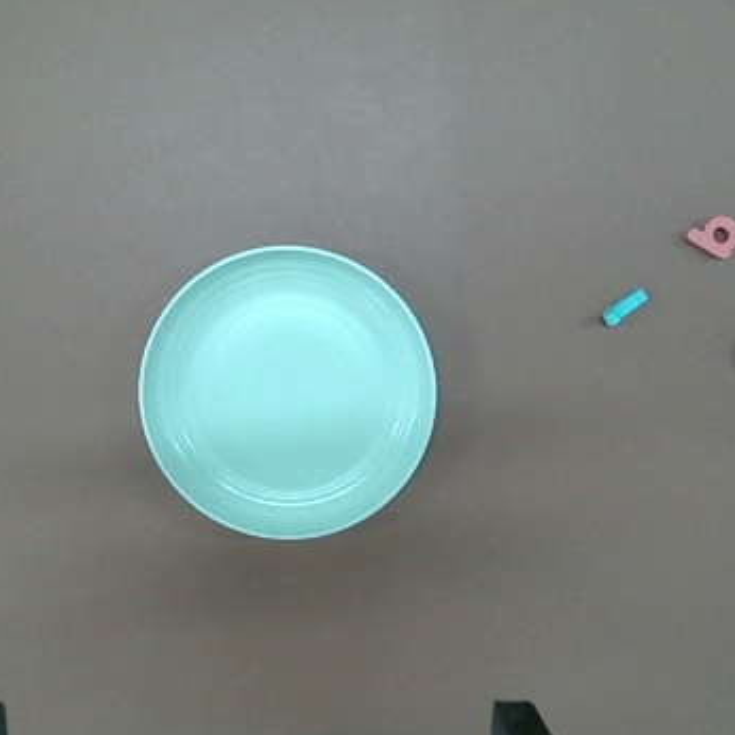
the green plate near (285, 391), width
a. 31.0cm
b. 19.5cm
b
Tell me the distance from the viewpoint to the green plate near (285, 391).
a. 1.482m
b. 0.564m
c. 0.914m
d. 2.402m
b
